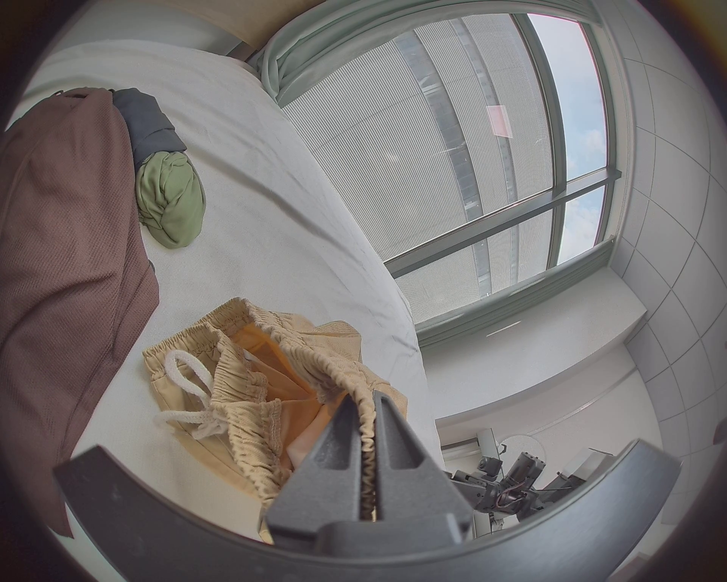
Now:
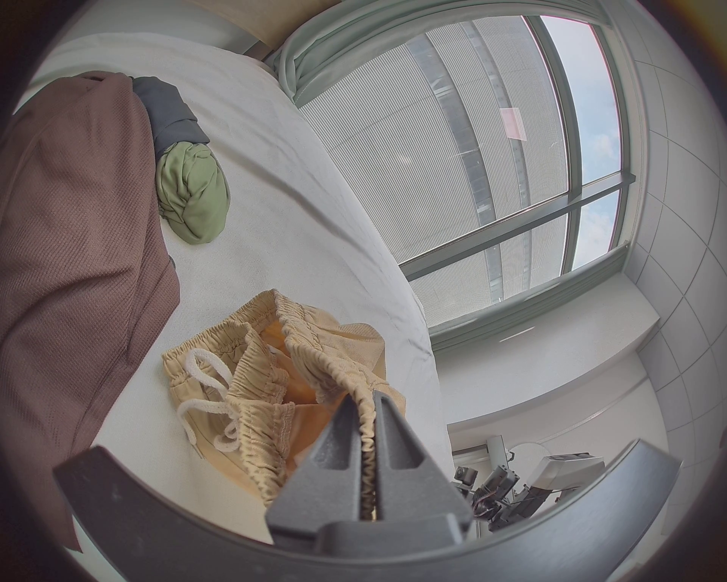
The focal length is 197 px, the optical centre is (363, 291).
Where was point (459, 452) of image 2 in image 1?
[448, 447]
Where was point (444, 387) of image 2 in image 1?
[432, 382]
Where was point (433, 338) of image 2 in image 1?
[420, 334]
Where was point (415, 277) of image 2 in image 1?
[402, 274]
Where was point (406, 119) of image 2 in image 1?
[389, 117]
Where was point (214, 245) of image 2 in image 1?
[191, 248]
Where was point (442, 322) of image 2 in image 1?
[429, 318]
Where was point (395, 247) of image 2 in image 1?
[382, 245]
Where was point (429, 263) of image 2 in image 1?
[414, 260]
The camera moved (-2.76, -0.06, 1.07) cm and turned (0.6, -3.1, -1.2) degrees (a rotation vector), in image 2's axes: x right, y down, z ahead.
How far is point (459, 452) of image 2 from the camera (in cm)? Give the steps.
Match in image 1: (448, 447)
Lens distortion: too large to triangulate
Depth ≈ 175.7 cm
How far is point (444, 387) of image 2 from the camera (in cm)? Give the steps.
Match in image 1: (432, 382)
Lens distortion: too large to triangulate
Depth ≈ 184.3 cm
